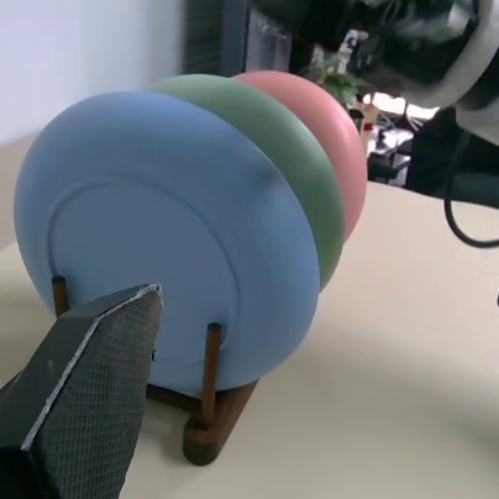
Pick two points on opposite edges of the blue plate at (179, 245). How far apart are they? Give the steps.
True size ~ 17.3 cm
Endpoints: (38, 137), (302, 339)
Size in pixels = sqrt((302 - 38)**2 + (339 - 137)**2) = 332 px
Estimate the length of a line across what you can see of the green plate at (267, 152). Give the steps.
True size ~ 13.5 cm
Endpoints: (200, 74), (343, 240)
Size in pixels = sqrt((343 - 200)**2 + (240 - 74)**2) = 219 px
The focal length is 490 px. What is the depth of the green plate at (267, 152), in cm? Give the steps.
Distance from the camera = focal length * true size / size in pixels = 490 * 13.5 / 219 = 30.2 cm
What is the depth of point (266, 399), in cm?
34.1
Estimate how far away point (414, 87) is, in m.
0.23
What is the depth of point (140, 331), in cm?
8.9
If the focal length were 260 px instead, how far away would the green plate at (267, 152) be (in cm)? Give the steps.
Distance from the camera = focal length * true size / size in pixels = 260 * 13.5 / 219 = 16.0 cm
